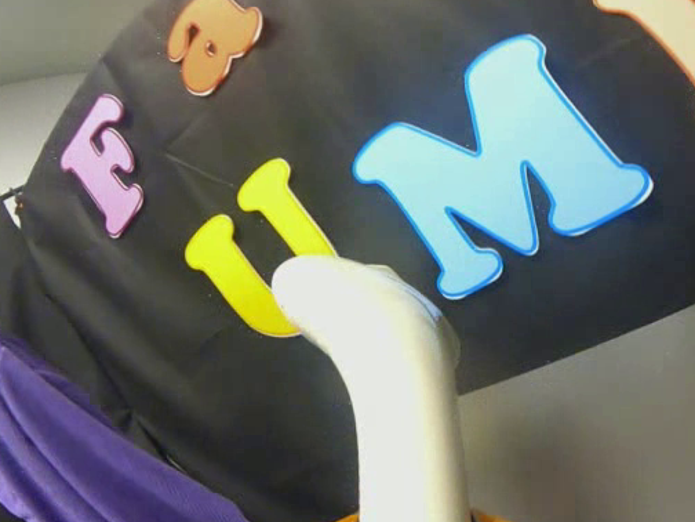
Prompt: depth check: the purple garment @ <68, 457> beyond the spot at pixel <464, 323>? True or false?
Response: false

Prompt: Work out how far the spot at pixel <628, 344> is from the camera's viewpoint.
Response: around 0.300 metres

Prompt: What is the depth value of the spot at pixel <72, 361>?
Response: around 1.040 metres

